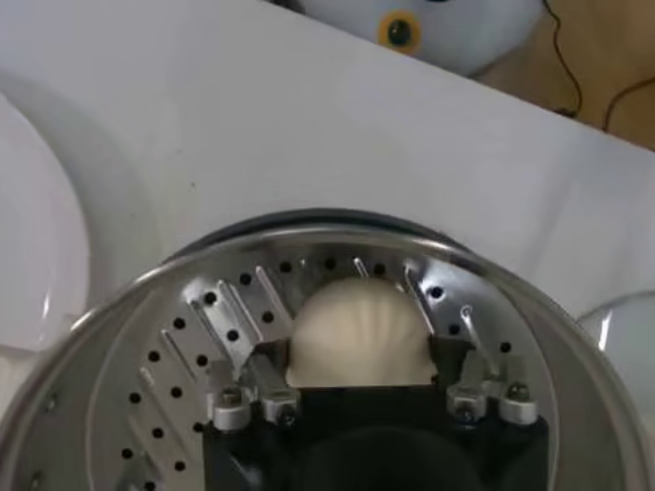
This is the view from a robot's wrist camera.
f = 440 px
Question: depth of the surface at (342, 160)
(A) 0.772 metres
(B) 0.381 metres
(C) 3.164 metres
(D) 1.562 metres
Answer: (B)

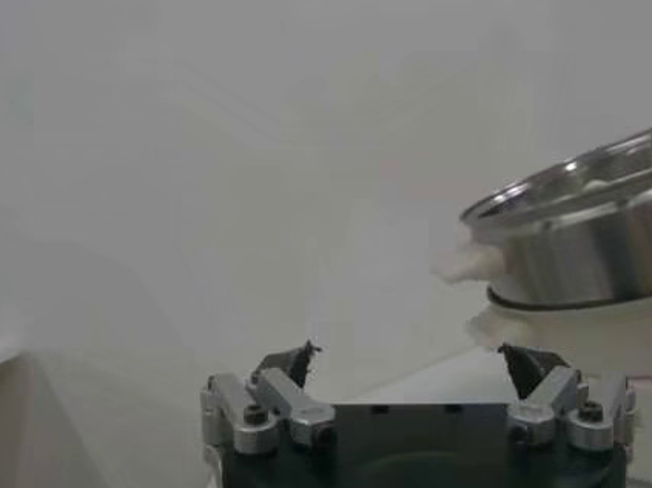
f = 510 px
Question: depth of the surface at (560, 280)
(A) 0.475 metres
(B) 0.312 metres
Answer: (B)

